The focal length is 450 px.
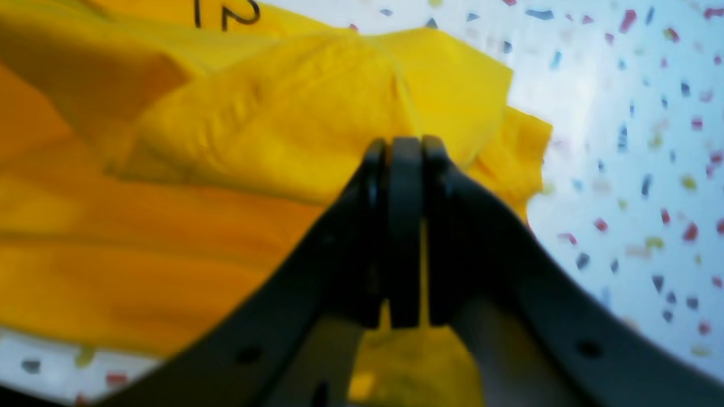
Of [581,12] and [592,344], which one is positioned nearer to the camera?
[592,344]

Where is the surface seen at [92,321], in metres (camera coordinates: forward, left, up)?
(0.224, 0.123, -0.054)

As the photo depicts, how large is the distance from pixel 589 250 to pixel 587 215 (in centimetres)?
2.2

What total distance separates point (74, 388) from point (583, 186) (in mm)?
297

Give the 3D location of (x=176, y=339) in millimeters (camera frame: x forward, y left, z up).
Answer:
(224, 86, -63)

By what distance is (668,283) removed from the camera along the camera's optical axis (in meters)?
0.27

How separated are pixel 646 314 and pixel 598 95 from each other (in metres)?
0.15

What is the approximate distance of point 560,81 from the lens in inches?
11.11

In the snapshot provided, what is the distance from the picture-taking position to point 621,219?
27.0 centimetres

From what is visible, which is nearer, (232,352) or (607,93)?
(232,352)

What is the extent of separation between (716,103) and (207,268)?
0.35m

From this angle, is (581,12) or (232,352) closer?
(232,352)

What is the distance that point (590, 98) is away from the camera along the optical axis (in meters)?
0.28

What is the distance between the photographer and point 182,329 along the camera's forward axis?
0.23m

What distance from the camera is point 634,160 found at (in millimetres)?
276

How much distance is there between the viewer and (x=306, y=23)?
0.906ft

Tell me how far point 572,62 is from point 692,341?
19.8 cm

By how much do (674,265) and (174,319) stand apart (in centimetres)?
29.3

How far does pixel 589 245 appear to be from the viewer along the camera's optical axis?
0.878ft

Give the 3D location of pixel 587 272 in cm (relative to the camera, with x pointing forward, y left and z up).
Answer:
(26.6, -14.1, -4.3)

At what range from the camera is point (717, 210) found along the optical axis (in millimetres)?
274
